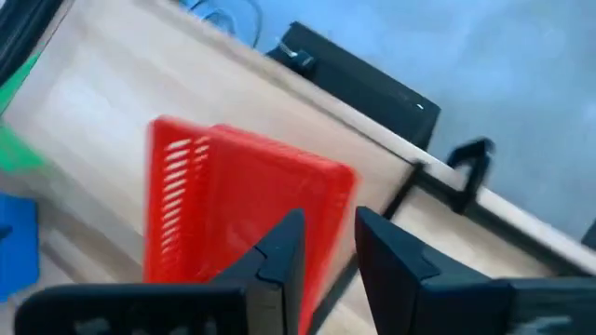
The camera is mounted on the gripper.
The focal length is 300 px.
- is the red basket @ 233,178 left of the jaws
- Yes
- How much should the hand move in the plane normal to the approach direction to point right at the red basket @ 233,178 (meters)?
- Left 0.070 meters, then down 0.042 meters
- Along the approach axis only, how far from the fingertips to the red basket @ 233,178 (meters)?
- 0.141 meters
